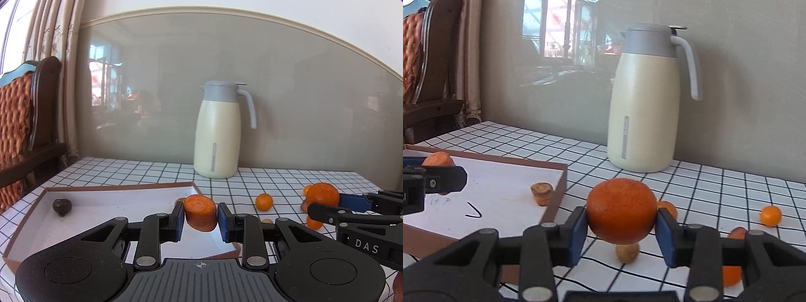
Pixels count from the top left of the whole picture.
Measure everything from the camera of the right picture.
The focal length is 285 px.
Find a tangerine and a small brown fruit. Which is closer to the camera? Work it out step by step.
Tangerine: at (621, 210), depth ≈ 13.3 cm
Small brown fruit: at (627, 253), depth ≈ 28.7 cm
Comparison: 13.3 < 28.7
Closer to the camera: tangerine
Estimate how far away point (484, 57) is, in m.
0.780
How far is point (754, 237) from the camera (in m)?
0.084
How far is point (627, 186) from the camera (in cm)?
14.3
